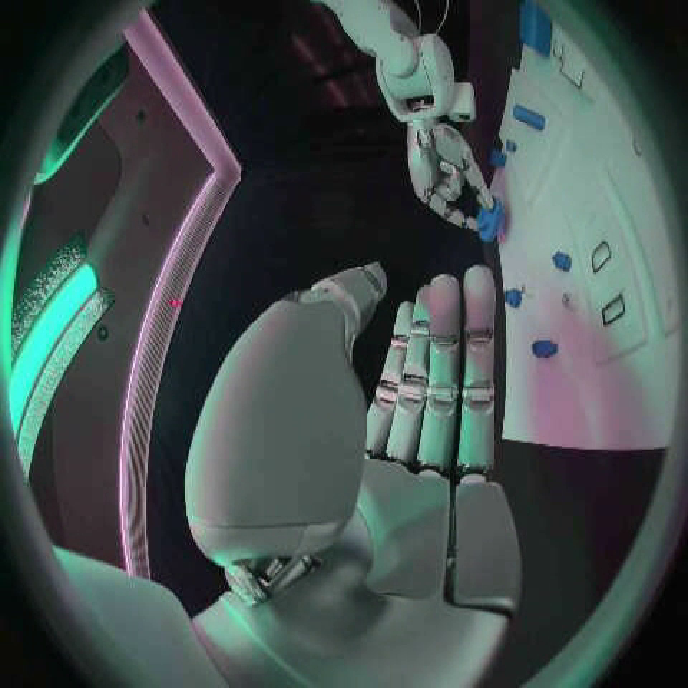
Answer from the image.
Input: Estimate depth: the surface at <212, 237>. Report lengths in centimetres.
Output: 124.0 cm
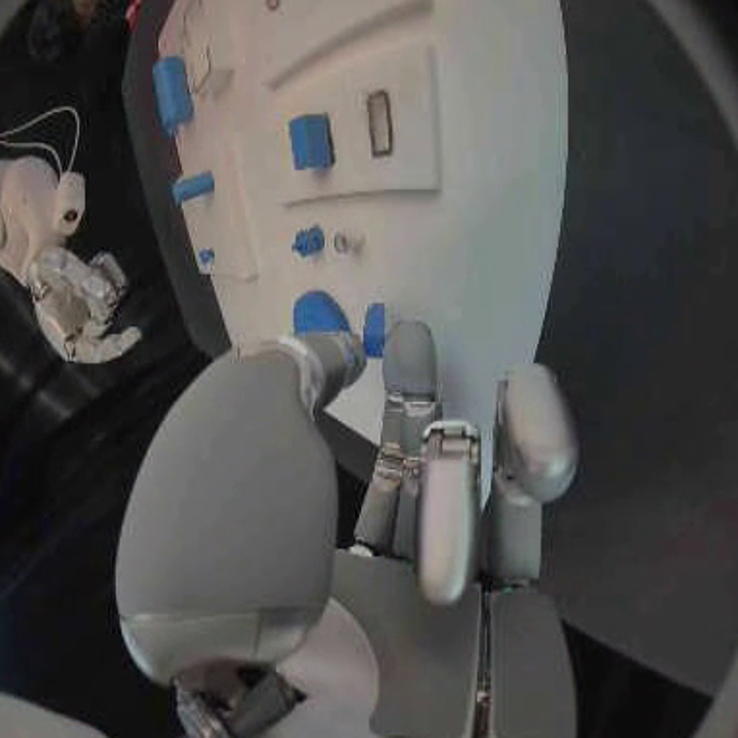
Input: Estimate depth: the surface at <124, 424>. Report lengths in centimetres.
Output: 87.9 cm
